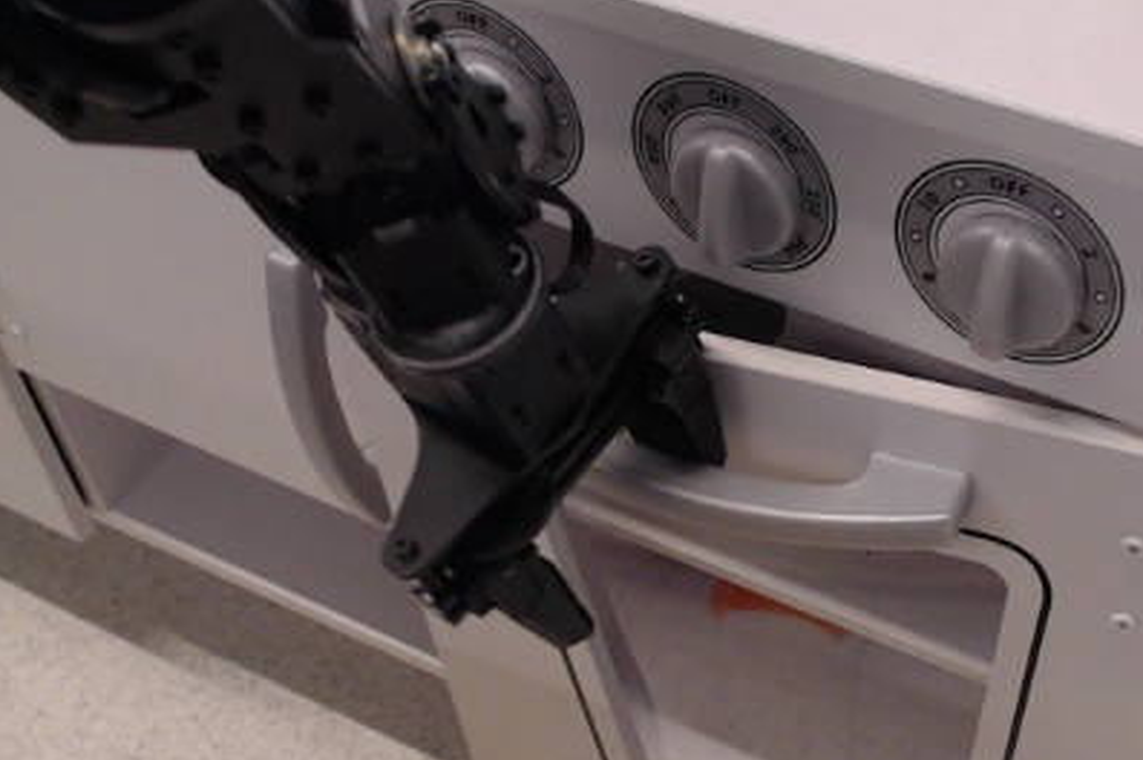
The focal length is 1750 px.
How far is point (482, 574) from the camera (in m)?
0.43
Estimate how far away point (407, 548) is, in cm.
41.7
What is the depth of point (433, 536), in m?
0.42
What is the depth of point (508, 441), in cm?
41.5
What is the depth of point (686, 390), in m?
0.46
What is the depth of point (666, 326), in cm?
45.8
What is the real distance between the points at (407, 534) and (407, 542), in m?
0.002
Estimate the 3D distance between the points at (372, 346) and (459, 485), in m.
0.04
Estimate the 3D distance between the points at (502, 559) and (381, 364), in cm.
5.6
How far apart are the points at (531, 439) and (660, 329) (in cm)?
5.2
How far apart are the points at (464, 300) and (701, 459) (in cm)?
11.5
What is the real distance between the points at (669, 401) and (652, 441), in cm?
3.8
